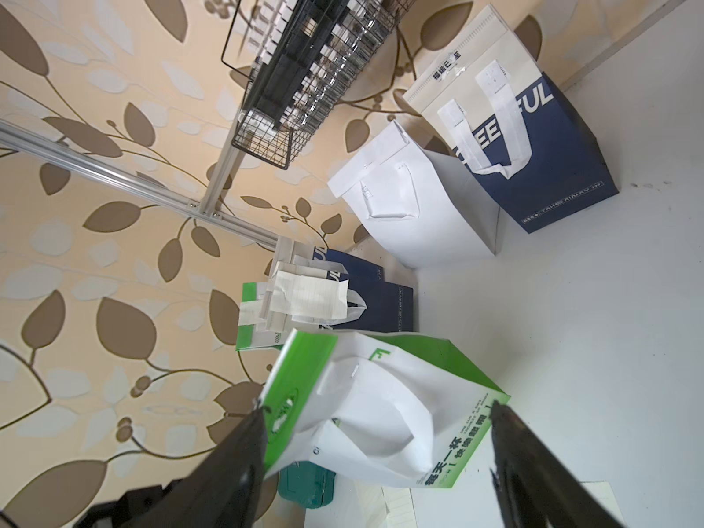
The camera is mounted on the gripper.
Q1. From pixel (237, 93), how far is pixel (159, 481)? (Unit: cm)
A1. 76.6 cm.

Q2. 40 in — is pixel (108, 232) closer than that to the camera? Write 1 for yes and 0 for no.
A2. 1

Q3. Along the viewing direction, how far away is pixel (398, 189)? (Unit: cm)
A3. 48.4 cm.

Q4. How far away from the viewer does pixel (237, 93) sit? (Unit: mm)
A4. 577 mm.

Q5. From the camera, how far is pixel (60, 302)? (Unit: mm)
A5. 679 mm.

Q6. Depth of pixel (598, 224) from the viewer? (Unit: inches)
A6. 14.3 in.

